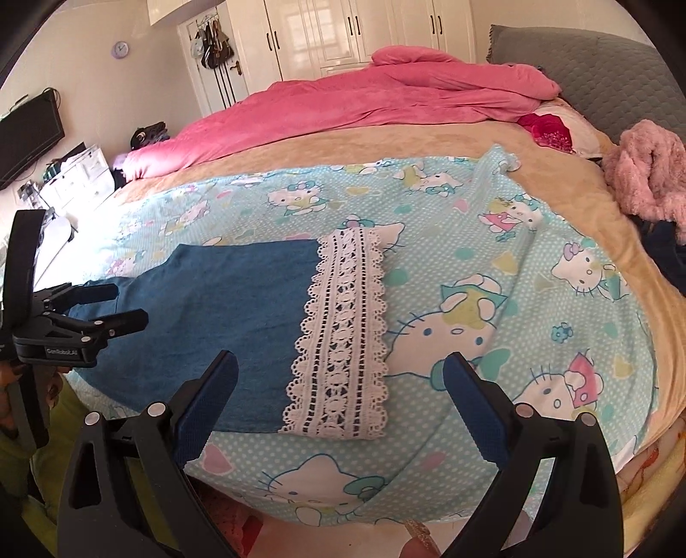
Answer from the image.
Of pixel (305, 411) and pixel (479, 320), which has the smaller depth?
Pixel (305, 411).

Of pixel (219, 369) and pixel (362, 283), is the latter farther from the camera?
Yes.

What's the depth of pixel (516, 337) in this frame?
Approx. 174mm.

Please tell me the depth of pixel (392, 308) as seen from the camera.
Approx. 223mm.

